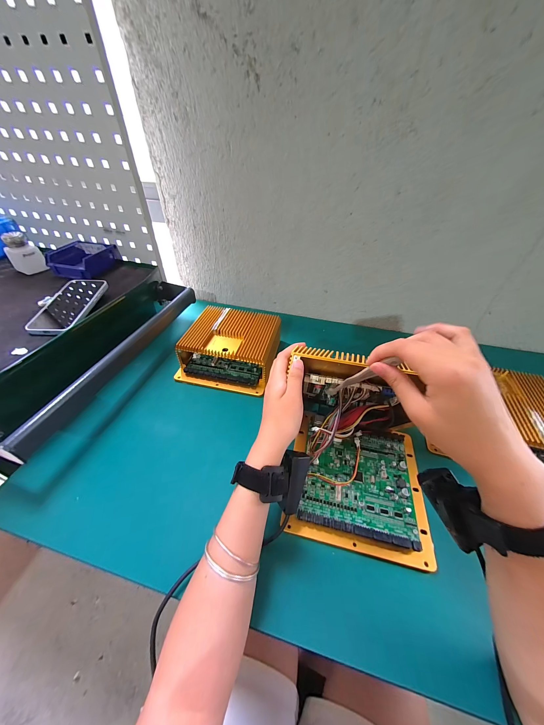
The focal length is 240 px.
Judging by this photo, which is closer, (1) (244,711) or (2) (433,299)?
(1) (244,711)

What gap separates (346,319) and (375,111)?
393 millimetres

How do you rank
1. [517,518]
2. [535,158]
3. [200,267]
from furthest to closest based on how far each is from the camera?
[200,267], [535,158], [517,518]

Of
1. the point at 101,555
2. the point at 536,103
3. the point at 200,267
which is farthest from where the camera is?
the point at 200,267

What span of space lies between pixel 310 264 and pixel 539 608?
23.50 inches

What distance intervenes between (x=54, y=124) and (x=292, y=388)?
65.6cm

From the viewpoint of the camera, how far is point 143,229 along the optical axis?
0.540 m

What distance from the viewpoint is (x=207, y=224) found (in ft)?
1.913

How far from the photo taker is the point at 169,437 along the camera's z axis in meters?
0.441

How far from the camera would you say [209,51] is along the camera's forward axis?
0.397 metres

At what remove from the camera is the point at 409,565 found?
0.288 metres

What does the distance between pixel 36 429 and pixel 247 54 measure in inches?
25.40

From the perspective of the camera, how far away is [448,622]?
0.258m

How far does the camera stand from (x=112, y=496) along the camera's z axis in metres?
0.364

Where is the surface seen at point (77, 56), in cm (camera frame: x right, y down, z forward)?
(-30.3, -47.8, 38.0)

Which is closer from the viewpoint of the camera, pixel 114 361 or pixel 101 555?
pixel 101 555

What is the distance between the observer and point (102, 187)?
1.656ft

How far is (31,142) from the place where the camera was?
478 mm

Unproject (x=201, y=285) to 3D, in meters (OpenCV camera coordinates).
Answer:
(-0.202, -0.222, 0.704)

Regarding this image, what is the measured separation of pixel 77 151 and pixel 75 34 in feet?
0.529

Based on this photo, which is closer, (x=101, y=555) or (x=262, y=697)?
(x=101, y=555)

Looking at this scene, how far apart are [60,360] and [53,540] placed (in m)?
0.284

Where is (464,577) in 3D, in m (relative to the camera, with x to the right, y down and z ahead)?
(0.215, 0.240, 0.273)
